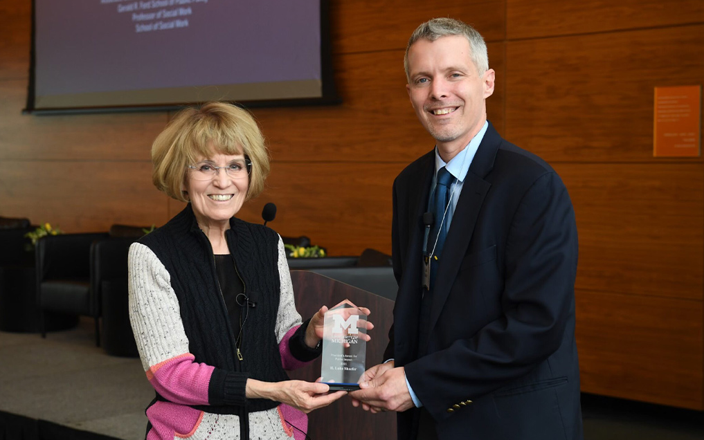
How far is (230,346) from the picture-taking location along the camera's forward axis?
1.79 meters

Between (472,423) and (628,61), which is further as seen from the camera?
(628,61)

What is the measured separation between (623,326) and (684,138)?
1.18 meters

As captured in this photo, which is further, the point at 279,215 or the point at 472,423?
the point at 279,215

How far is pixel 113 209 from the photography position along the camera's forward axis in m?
7.54

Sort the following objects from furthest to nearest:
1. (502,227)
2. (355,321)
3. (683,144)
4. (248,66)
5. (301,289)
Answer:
(248,66)
(683,144)
(301,289)
(355,321)
(502,227)

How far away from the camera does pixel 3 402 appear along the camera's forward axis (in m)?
4.74

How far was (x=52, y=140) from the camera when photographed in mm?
8035

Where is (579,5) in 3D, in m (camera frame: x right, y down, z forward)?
(1.37, -1.30, 4.62)

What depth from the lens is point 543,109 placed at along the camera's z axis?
15.8 ft

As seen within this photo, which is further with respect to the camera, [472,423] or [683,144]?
[683,144]

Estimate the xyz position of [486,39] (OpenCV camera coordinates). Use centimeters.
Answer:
(86, -116, 491)

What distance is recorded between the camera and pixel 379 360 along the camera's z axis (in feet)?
8.67

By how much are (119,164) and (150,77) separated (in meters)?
1.01

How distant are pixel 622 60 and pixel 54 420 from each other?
3.90 m

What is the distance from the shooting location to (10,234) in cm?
755

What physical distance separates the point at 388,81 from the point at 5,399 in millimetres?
3320

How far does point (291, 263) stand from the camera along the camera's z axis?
336cm

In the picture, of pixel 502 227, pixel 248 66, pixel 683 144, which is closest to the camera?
pixel 502 227

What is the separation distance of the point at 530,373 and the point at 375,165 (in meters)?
4.19

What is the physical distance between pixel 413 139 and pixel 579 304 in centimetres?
160

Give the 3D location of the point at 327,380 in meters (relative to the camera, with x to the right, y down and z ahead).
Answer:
(-0.06, 0.38, 1.79)

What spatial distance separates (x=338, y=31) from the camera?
5.79 m
